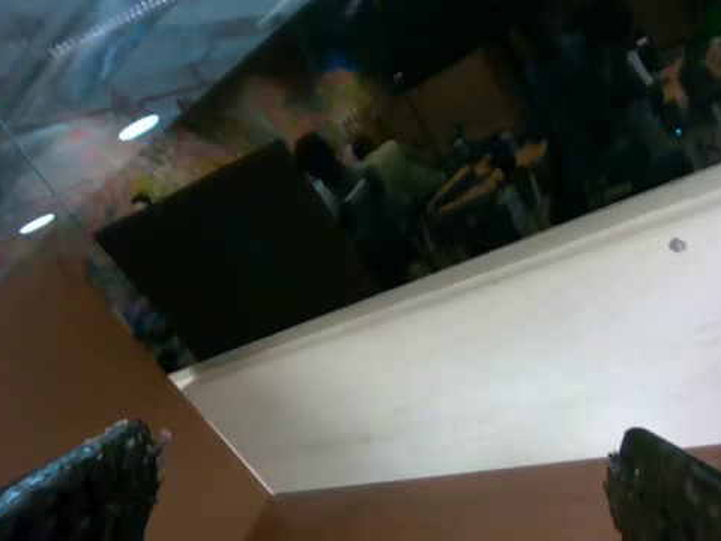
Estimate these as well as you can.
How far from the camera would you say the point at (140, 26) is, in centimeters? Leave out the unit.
270.0
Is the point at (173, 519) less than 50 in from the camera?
Yes
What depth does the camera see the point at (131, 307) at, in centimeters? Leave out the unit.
114.3
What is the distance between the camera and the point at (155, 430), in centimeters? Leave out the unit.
107.3
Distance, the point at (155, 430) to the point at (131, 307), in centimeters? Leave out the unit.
28.2
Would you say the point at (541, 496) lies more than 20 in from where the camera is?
Yes
